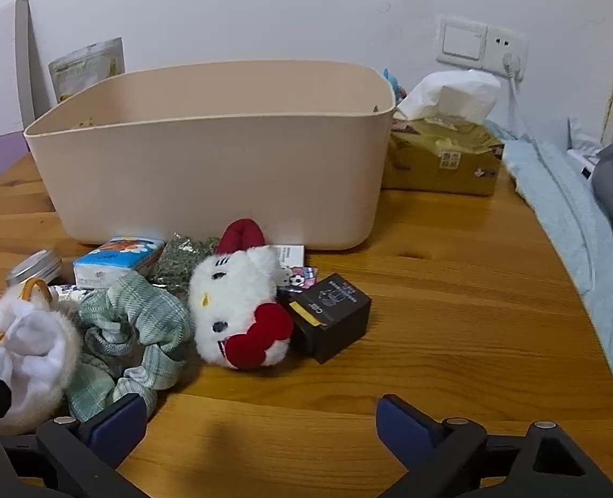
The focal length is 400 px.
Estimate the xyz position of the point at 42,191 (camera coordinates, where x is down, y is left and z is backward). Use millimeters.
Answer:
(-84, 325, -421)

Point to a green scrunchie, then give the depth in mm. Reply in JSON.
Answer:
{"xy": [131, 332], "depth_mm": 209}

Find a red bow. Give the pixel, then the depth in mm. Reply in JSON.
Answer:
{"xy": [272, 327], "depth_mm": 200}

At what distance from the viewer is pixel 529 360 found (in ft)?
0.774

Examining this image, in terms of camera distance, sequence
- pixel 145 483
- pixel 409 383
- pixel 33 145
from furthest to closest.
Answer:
pixel 33 145 → pixel 409 383 → pixel 145 483

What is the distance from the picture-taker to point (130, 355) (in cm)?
20.7

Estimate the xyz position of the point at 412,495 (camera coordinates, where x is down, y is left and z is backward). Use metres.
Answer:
(0.043, -0.020, -0.060)

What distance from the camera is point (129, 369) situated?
0.657ft

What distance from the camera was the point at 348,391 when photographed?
21.8cm

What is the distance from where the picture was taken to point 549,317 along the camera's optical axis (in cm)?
26.9

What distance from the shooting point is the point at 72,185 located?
27.0cm

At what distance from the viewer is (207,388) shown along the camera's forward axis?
0.709 feet

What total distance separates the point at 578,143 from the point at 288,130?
0.691m

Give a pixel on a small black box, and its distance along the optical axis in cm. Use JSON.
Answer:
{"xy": [332, 316], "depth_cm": 22.2}

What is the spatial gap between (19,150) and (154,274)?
66.3cm

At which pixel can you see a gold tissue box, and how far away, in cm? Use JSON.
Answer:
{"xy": [442, 160], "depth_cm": 37.7}

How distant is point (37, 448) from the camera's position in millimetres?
68

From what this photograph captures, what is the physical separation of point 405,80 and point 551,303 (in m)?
0.514

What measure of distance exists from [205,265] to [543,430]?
0.189 metres

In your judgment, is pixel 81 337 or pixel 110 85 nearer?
pixel 81 337

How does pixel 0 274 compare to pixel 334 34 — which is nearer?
pixel 0 274
